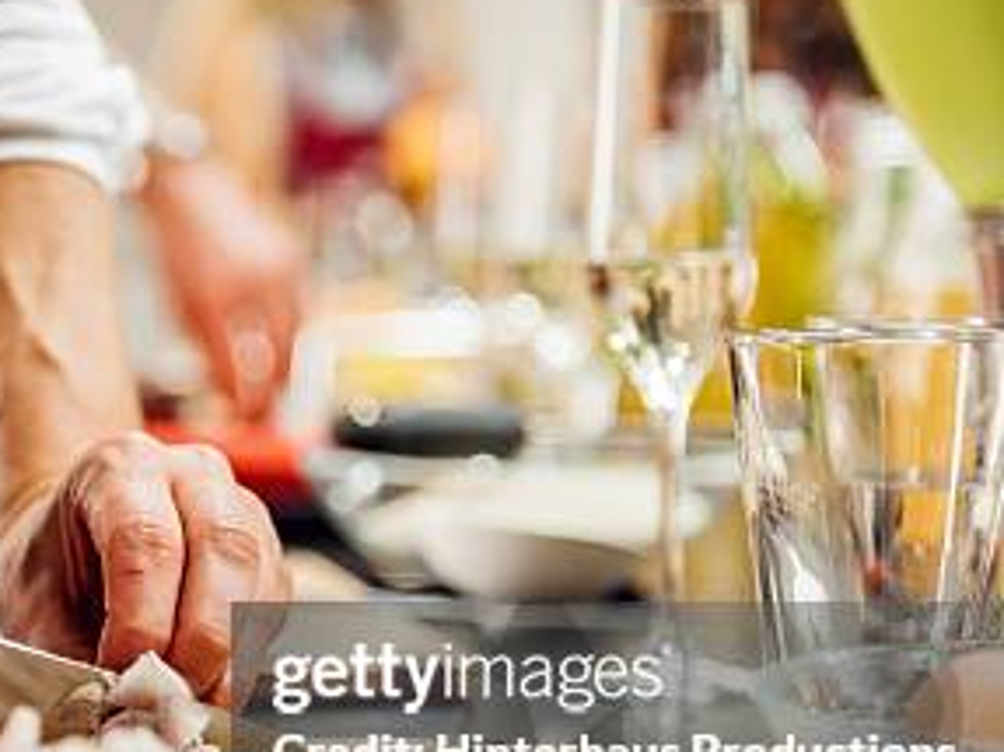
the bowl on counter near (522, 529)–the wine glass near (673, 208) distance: 18 cm
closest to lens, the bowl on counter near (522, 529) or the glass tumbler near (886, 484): the glass tumbler
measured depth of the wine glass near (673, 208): 130 cm
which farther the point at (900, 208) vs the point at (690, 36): the point at (900, 208)
